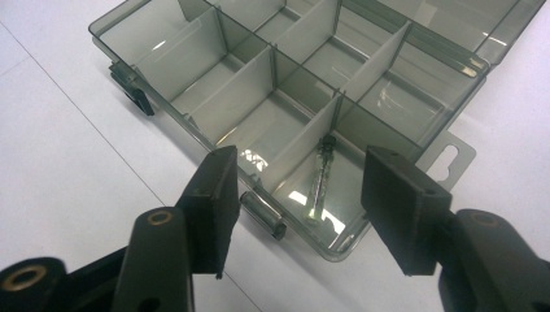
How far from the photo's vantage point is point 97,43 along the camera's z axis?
0.556 ft

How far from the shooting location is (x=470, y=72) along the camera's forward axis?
15.6cm

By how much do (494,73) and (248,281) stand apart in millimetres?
210

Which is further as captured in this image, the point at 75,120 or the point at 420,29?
the point at 75,120

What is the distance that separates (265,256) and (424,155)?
0.318 feet

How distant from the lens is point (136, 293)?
0.05 meters

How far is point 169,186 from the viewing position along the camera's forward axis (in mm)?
173

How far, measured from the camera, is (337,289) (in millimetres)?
147

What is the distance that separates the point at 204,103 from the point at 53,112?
5.21 inches

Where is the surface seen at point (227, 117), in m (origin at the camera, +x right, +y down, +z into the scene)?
(-0.028, -0.023, 0.170)

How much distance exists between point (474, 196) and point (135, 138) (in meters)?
0.21

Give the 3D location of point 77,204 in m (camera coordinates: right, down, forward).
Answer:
(-0.121, 0.030, 0.172)

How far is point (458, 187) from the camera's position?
0.16m

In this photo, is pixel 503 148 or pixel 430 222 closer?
pixel 430 222

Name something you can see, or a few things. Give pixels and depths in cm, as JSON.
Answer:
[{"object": "small metal bolt", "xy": [319, 176], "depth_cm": 16.8}]

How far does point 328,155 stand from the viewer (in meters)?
0.17

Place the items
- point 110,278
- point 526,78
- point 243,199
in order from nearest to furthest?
point 110,278, point 243,199, point 526,78

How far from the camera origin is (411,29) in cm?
16.3
